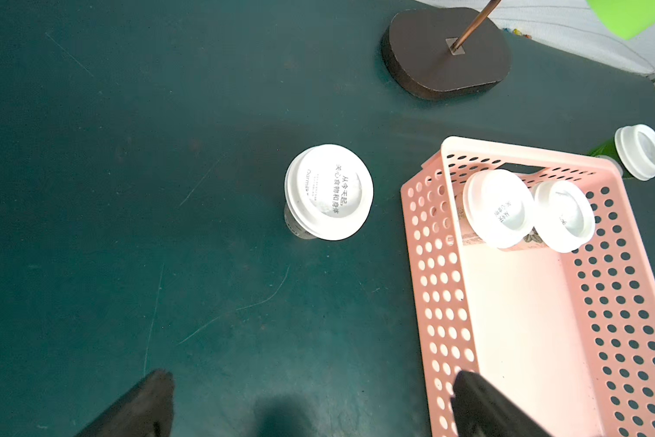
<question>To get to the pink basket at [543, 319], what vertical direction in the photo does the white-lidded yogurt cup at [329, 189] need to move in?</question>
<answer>down</answer>
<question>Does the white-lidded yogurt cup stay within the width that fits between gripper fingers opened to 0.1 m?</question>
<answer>yes</answer>
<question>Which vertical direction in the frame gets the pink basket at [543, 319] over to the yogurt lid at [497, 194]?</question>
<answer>up</answer>
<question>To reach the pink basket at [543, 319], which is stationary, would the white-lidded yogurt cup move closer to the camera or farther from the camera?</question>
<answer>farther</answer>
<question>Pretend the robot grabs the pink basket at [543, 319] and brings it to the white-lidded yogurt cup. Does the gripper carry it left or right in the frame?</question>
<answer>left</answer>
